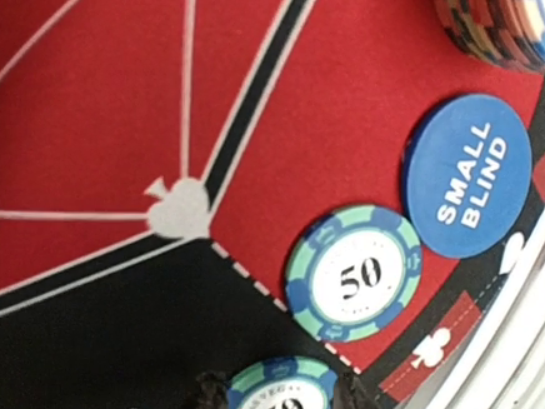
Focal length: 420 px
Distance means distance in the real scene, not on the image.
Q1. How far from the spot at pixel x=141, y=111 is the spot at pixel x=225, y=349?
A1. Straight line: 2.5 in.

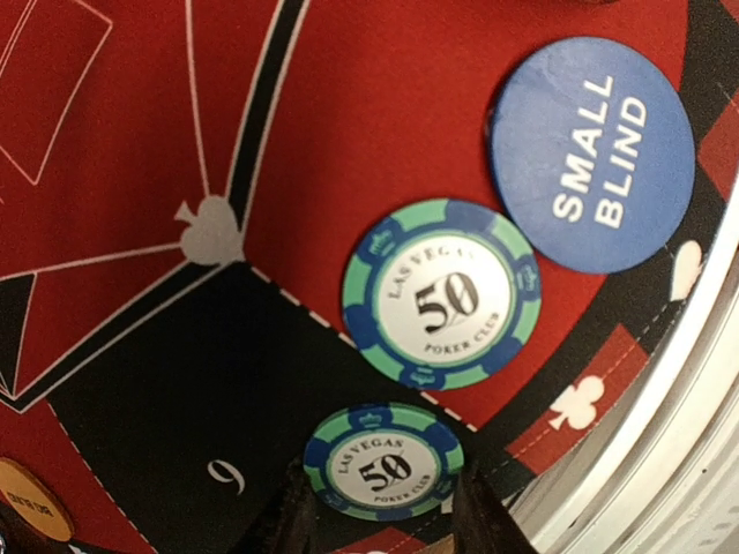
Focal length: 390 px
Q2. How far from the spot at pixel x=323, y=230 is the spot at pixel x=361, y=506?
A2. Straight line: 2.9 in.

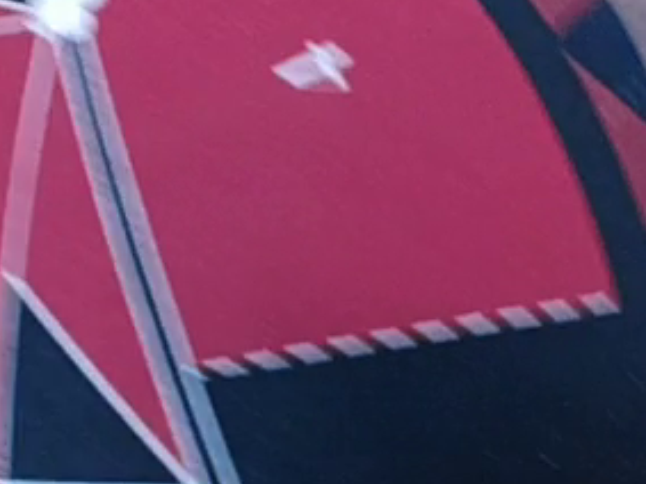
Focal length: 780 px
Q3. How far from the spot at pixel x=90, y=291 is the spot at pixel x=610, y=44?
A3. Straight line: 4.5 in.

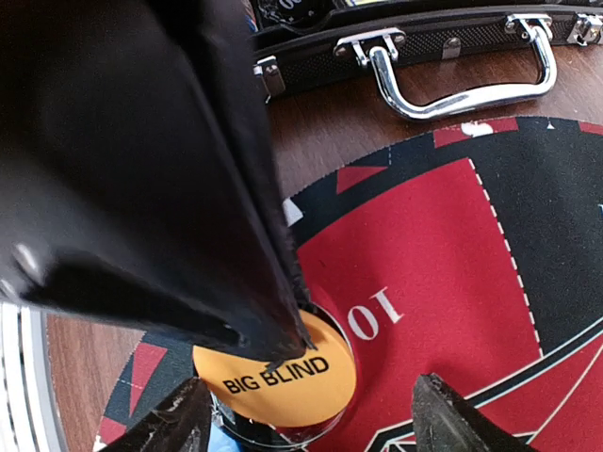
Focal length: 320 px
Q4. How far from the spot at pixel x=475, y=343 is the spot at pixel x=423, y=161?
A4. Straight line: 3.0 in.

